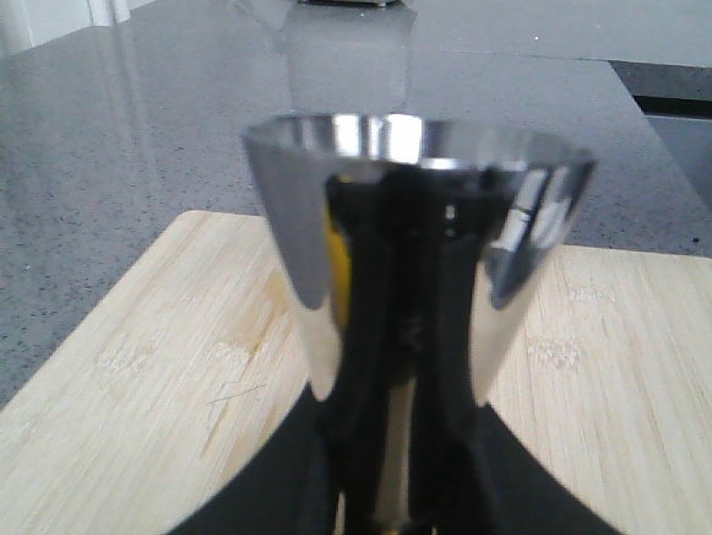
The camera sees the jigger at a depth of 6.0 cm.
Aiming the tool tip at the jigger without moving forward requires 0.2 cm right and 5.2 cm up.
